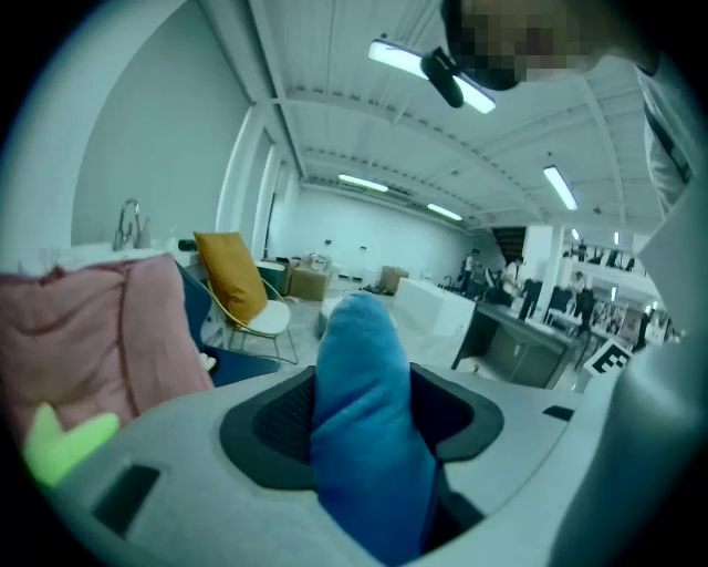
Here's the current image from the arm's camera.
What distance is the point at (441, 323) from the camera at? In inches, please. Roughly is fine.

89 in

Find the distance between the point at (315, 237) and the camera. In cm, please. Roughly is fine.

463 cm

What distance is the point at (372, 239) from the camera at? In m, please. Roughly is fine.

4.96 m

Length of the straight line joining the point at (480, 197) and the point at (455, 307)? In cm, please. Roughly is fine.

307 cm

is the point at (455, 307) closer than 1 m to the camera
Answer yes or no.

No

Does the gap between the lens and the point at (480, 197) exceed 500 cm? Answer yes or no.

No

